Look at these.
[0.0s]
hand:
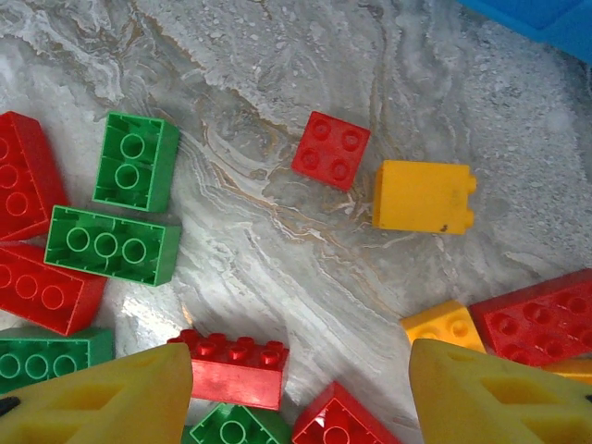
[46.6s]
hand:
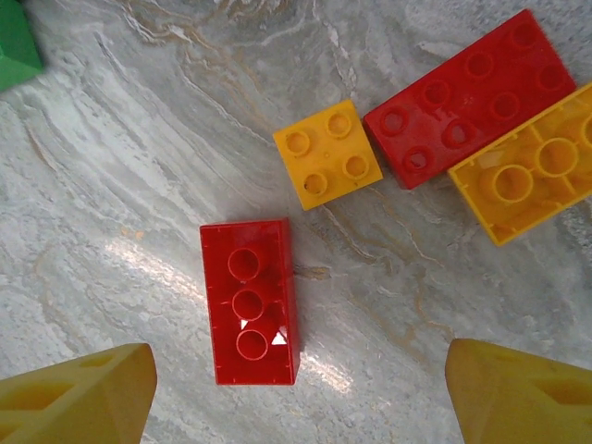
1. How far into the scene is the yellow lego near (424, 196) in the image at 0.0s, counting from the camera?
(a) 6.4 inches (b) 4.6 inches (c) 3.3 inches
a
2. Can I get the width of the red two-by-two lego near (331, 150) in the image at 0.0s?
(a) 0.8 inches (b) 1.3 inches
b
